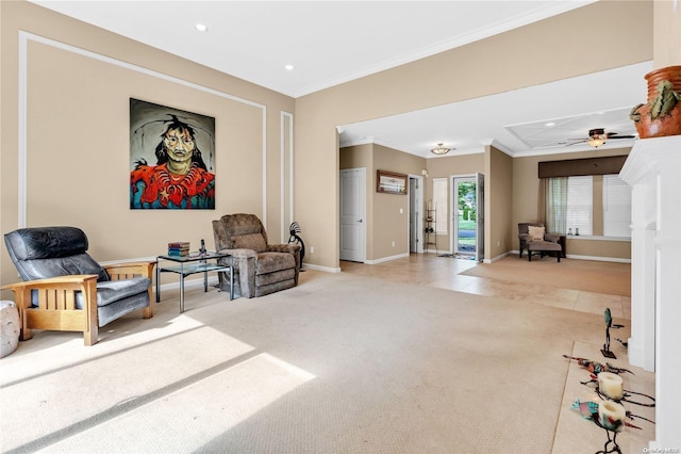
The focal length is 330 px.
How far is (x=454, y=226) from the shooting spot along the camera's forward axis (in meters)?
8.63

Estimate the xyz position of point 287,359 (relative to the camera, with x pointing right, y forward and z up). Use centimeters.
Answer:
(-39, 248, -98)

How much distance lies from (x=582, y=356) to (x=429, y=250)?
656cm

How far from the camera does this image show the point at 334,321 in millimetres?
3348

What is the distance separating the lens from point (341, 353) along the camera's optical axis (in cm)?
260

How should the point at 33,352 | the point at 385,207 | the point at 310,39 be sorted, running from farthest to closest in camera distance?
the point at 385,207, the point at 310,39, the point at 33,352

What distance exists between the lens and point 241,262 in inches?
165

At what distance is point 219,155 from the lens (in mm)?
5160

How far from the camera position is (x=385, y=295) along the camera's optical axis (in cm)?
436

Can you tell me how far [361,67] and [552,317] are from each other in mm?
4221

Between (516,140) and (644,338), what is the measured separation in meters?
5.74

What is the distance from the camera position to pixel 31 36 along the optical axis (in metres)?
3.50

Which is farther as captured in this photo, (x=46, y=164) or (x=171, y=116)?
(x=171, y=116)

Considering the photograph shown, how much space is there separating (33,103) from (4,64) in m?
0.39

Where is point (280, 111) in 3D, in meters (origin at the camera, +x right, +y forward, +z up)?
(-1.09, 6.10, 2.10)

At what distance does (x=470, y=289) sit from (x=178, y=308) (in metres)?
3.79

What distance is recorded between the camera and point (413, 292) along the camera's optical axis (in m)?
4.53

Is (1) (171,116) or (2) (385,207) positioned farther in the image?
(2) (385,207)

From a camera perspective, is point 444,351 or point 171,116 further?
point 171,116

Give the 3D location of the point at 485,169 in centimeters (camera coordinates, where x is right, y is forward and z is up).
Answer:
(314, 723, 123)

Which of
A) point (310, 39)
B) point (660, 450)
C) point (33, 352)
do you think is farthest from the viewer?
point (310, 39)

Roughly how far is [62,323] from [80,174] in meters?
1.88

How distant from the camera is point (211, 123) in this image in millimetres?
5043
